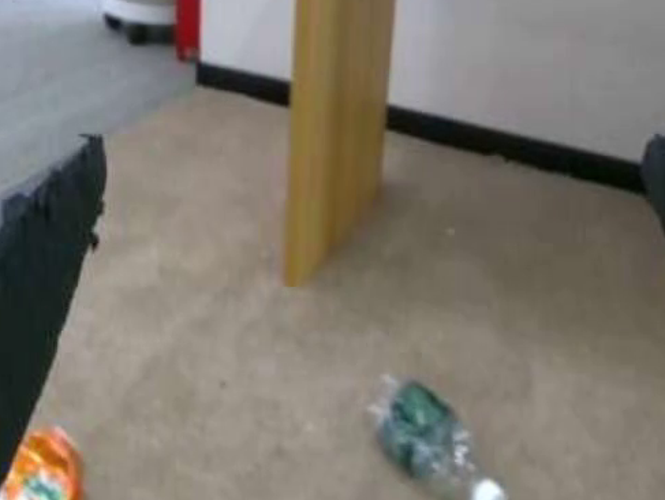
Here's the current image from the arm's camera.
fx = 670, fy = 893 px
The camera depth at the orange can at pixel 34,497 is 58.2 centimeters.
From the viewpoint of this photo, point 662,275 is 107.4 centimeters away.
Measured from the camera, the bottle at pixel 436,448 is 67.3 centimeters away.
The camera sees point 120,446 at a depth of 70.1 centimeters.
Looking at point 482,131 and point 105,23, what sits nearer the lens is point 482,131.
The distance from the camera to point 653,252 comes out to 114.0 centimeters.
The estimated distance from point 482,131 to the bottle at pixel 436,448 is 84.6 centimeters.
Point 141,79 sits 169.1 centimeters from the camera.
